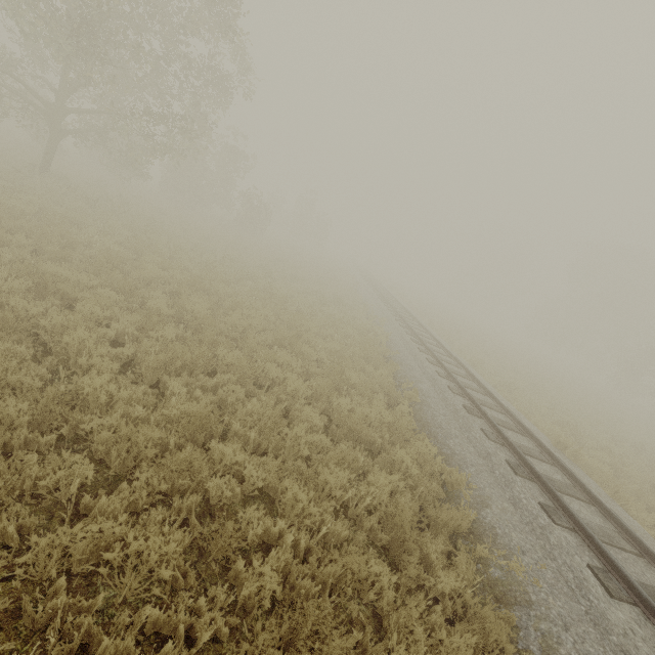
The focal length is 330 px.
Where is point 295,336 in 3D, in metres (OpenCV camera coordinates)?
(-0.96, 0.26, 9.72)

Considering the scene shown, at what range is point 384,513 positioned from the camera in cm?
507

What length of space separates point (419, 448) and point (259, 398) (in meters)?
3.33

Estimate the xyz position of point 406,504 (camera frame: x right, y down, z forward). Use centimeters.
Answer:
(125, 277, 514)

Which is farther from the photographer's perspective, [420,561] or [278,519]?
[420,561]

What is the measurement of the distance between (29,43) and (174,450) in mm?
21690

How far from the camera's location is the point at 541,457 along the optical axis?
8.51 meters

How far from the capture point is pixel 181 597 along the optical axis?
121 inches

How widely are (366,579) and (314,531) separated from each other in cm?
85

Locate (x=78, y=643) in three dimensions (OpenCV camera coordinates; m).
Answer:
(-1.89, 2.39, 2.48)

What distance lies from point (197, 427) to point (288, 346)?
4096mm

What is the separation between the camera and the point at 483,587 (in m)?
4.52

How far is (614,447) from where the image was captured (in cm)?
1348

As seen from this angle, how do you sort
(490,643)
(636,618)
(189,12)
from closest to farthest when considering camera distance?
(490,643), (636,618), (189,12)

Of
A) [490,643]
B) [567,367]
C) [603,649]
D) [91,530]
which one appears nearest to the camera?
[91,530]

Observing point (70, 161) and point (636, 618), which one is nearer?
point (636, 618)

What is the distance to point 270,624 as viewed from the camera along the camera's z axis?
2893 millimetres

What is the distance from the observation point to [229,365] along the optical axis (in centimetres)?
729

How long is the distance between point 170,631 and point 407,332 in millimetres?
15130

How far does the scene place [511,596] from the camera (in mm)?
4391

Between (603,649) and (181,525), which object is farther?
(603,649)

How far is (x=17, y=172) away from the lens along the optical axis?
514 inches
